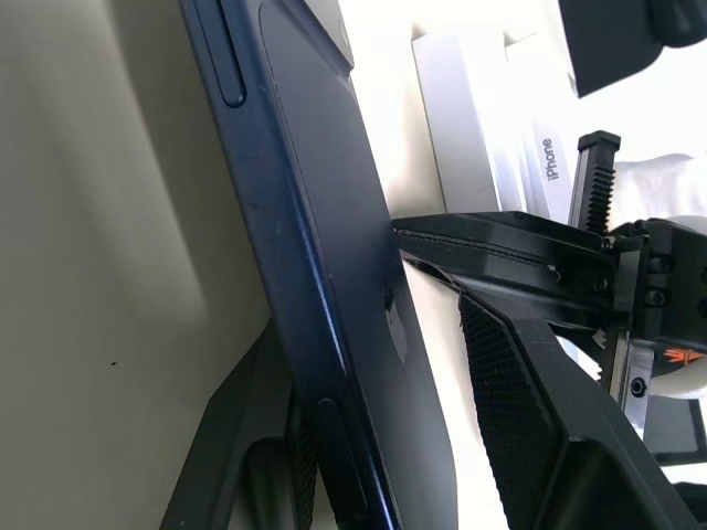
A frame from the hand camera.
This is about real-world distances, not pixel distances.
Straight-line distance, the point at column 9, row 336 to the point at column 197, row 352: 26 millimeters.
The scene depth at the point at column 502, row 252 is 138 millimeters.
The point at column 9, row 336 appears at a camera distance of 58 millimeters.
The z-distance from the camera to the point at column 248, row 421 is 66 millimeters.
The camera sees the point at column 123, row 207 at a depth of 71 millimeters.
